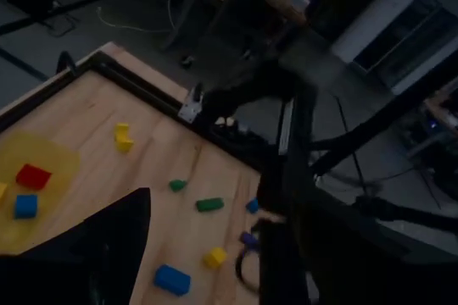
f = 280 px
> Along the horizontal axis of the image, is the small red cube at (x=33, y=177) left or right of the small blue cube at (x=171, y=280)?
left
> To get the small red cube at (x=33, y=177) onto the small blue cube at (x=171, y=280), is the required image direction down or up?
down
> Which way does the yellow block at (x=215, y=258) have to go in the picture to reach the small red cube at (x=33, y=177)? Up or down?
up
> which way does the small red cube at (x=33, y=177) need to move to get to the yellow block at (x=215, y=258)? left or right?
right
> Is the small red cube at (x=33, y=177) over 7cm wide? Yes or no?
no
